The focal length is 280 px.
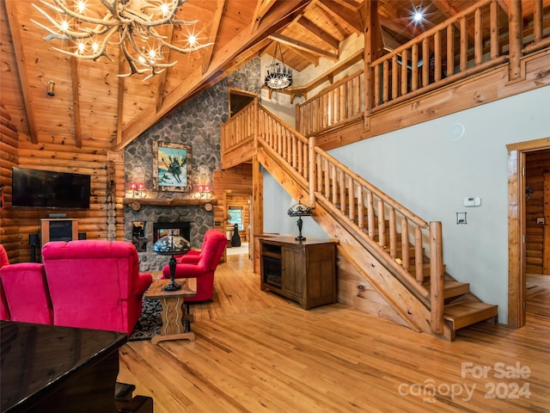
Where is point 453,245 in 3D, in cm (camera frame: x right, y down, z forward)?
(240, 53, 383)

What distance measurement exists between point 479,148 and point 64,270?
16.0 ft

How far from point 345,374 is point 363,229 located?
6.45 ft

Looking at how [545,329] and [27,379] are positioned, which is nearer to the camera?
[27,379]

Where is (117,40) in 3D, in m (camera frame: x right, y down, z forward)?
(-3.24, -3.42, 5.85)

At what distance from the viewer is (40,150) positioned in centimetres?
643

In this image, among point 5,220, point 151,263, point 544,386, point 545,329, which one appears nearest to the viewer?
point 544,386

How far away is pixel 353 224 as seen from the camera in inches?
155

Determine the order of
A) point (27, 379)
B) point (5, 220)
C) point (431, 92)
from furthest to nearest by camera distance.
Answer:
point (5, 220) > point (431, 92) > point (27, 379)

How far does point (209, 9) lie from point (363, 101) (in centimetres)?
335

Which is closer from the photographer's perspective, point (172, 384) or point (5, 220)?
point (172, 384)

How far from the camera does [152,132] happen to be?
25.0ft

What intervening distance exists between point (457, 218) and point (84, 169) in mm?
7808

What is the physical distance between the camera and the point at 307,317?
3.64m

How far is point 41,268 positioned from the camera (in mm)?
2852

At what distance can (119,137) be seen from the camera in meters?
6.95

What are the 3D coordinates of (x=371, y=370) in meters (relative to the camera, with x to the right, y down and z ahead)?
(0.81, 1.37, 2.38)

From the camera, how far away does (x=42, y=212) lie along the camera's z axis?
625 cm

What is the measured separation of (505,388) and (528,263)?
19.5ft

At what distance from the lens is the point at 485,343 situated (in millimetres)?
2871

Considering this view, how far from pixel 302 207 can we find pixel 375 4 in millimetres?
3847

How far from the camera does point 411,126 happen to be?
4.36m

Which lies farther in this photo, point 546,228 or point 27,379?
point 546,228
